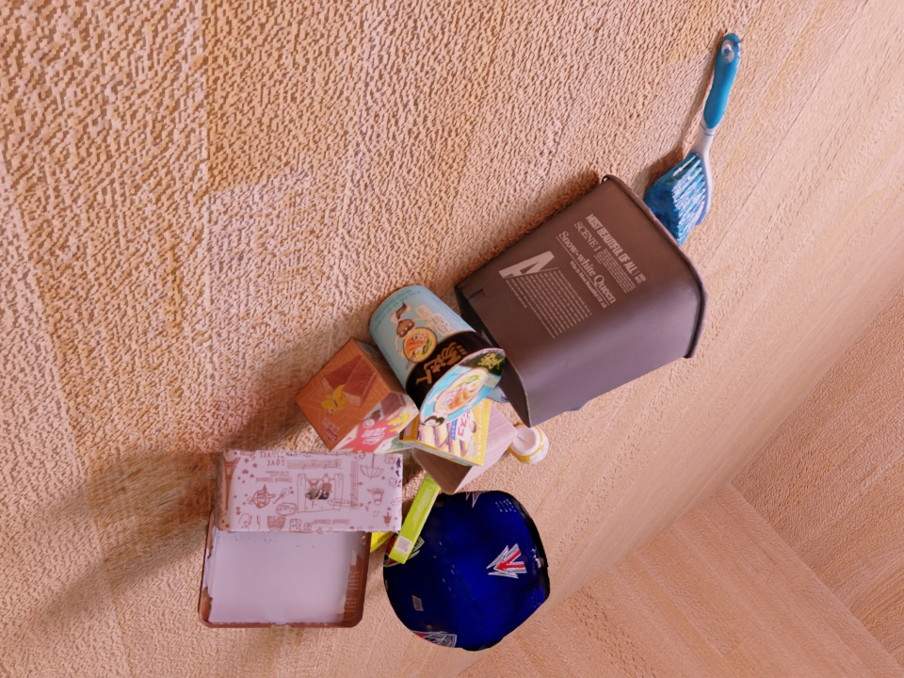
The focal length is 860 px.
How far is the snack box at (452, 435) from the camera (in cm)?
106.9
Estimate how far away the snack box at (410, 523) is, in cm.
125.3
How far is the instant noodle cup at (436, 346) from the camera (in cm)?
88.9
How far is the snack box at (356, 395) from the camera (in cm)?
92.8
